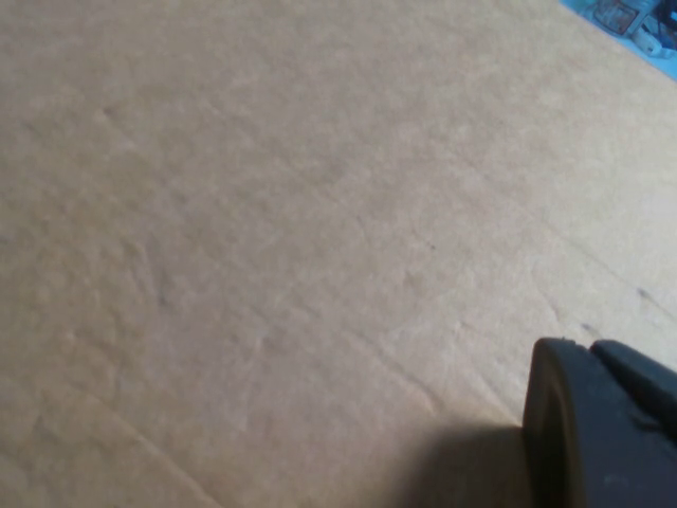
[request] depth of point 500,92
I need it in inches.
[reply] It's about 12.5 inches away.
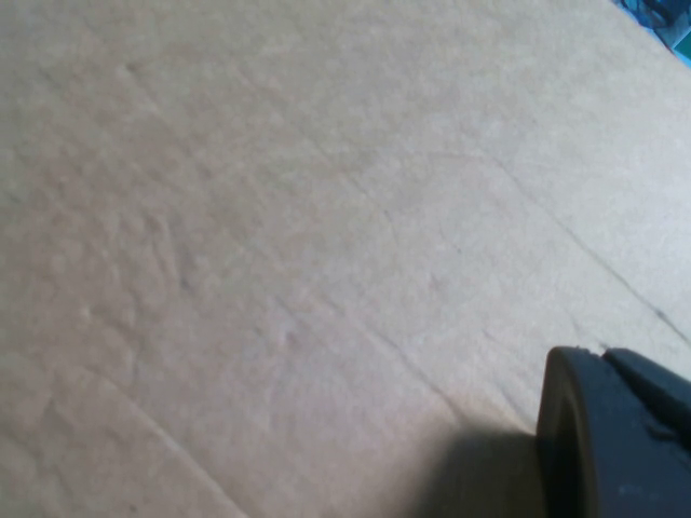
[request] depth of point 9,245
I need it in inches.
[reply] It's about 6.5 inches away.
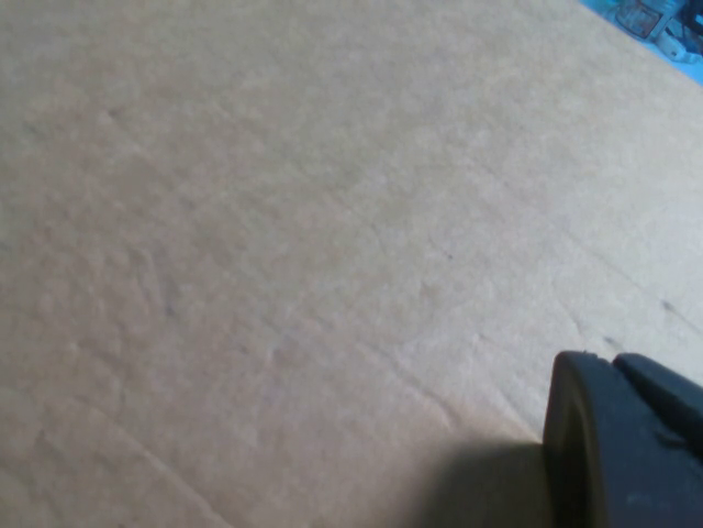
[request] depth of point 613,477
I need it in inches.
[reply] It's about 3.1 inches away.
